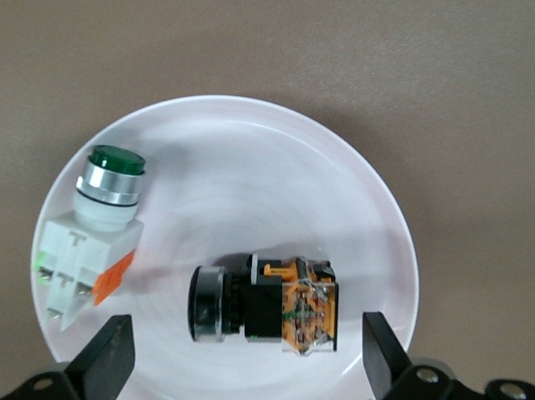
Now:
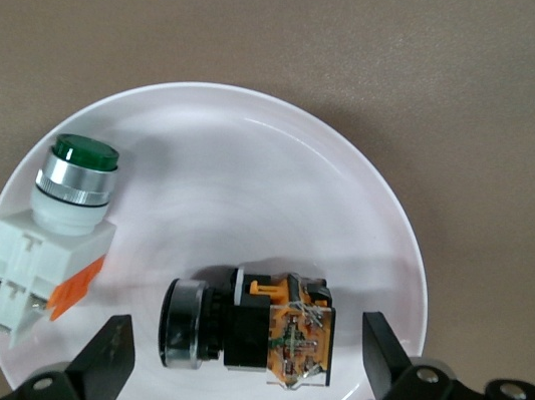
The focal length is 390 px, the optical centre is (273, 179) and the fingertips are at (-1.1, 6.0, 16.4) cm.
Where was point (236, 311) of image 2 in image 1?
[253, 290]
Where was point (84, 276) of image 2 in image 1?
[119, 267]
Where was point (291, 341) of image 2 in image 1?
[301, 313]
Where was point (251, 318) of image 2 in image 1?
[266, 296]
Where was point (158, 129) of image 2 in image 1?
[177, 137]
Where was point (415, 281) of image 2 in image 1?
[407, 260]
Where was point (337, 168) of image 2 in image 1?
[335, 164]
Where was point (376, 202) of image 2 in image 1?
[370, 191]
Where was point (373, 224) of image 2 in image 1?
[368, 211]
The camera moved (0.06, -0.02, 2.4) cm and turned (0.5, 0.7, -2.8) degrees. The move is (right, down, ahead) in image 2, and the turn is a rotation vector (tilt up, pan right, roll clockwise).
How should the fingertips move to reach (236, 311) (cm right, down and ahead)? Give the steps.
Same point in image 1: (253, 290)
Lens distortion: small
Without the rotation = (253, 290) rotated by (-0.5, -0.7, 2.8) degrees = (243, 293)
Disparity in y = 293 - 311 = -18 px
Pixels from centre = 293 - 179 = 114 px
Depth = (focal length * move down - pixels from centre * move ahead) / disparity = (390 * (-0.02) - 114 * 2.4) / (-18) = (-7.8 - 273.6) / (-18) = -281.4 / (-18) = 15.6 cm
Right of the camera = (x - centre x) * depth / focal length = (236 - 273) * 15.6 / 390 = -1.5 cm
Down from the camera = (y - centre y) * depth / focal length = (311 - 179) * 15.6 / 390 = 5.3 cm
From the fingertips = (right, down, depth) - fingertips = (-1.5, 5.3, 15.6) - (-1.1, 6.0, 16.4) = (-0.4, -0.7, -0.8) cm
Would closing now pinch that exact spot? yes
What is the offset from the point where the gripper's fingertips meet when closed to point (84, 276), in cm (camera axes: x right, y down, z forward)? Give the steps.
Same point in image 1: (119, 267)
Lens distortion: small
Without the rotation = (119, 267) rotated by (-0.5, -0.7, 2.8) degrees = (109, 263)
Disparity in x = 109 - 84 = 25 px
Pixels from centre = 109 - 273 = -164 px
Depth = (focal length * move right - pixels from centre * move ahead) / disparity = (390 * 0.06 - (-164) * 2.4) / 25 = (23.4 - (-393.6)) / 25 = 417 / 25 = 16.7 cm
Right of the camera = (x - centre x) * depth / focal length = (84 - 273) * 16.7 / 390 = -8.1 cm
Down from the camera = (y - centre y) * depth / focal length = (276 - 179) * 16.7 / 390 = 4.2 cm
From the fingertips = (right, down, depth) - fingertips = (-8.1, 4.2, 16.7) - (-1.1, 6.0, 16.4) = (-7.0, -1.8, 0.3) cm
Would closing now pinch that exact spot? no
